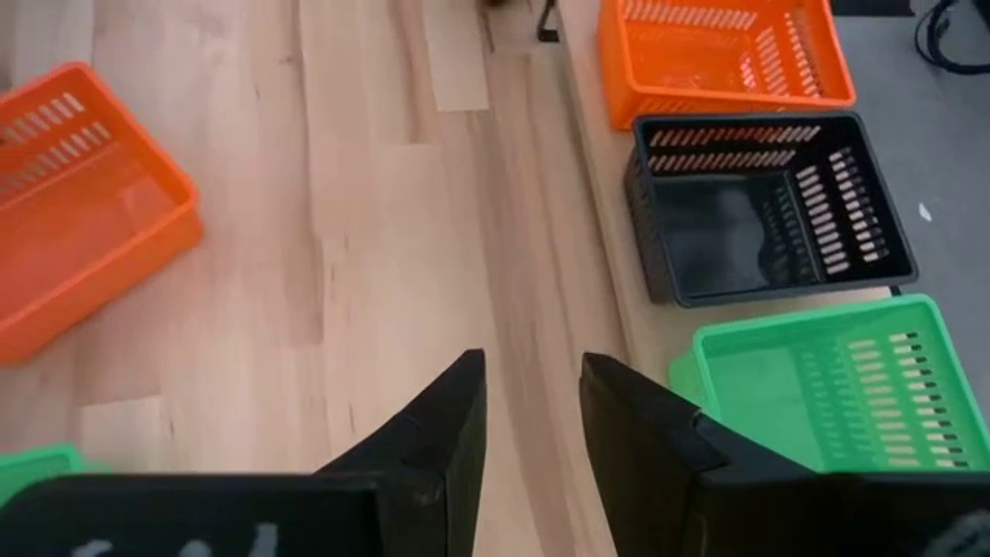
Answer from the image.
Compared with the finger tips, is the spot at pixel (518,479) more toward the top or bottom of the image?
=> Bottom.
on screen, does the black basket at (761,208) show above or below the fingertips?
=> Above.
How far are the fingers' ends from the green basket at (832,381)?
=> About 0.300 meters.
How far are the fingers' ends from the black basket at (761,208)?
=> About 0.307 meters.
